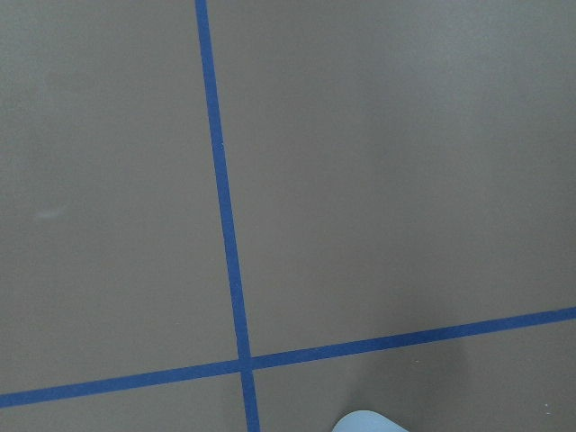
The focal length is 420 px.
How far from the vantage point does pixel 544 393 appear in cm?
35.4

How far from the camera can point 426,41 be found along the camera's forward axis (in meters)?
0.383

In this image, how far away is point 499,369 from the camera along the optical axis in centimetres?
35.4

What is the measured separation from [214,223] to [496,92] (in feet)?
0.922

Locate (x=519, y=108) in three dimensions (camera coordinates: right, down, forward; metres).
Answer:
(0.212, -0.100, 0.381)

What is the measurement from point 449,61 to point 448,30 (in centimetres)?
3.1

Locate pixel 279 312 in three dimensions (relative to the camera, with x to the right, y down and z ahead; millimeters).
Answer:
(-7, 79, 348)

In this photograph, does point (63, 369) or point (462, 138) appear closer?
point (63, 369)

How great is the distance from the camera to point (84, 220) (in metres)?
0.347

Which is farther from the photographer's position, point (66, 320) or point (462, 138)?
point (462, 138)

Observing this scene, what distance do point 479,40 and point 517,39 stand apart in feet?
0.122

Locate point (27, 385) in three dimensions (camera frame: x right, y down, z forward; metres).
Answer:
(-0.207, 0.134, 0.330)

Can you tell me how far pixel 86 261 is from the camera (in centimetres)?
34.4

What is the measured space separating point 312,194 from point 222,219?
0.262 ft

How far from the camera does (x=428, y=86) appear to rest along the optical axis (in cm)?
37.8

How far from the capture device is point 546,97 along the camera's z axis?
0.384 m

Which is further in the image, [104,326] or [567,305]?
[567,305]

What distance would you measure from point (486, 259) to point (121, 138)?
332 mm

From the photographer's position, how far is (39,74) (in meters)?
0.359

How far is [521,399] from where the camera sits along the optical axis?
0.352 meters

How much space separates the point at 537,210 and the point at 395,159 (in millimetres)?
135
